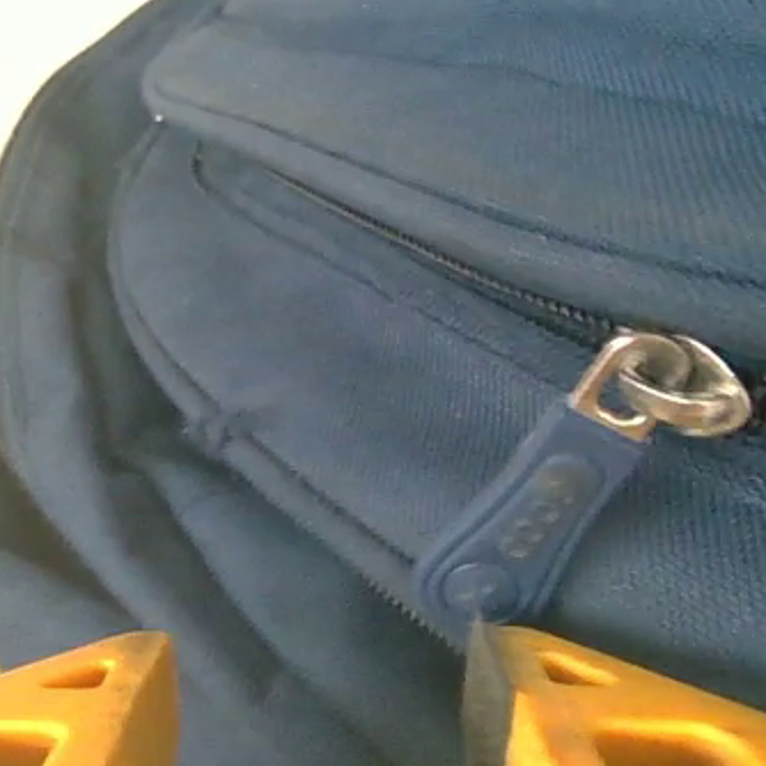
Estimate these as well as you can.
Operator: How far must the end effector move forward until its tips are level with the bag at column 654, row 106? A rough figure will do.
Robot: 4cm
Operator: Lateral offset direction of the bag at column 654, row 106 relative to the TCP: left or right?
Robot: right
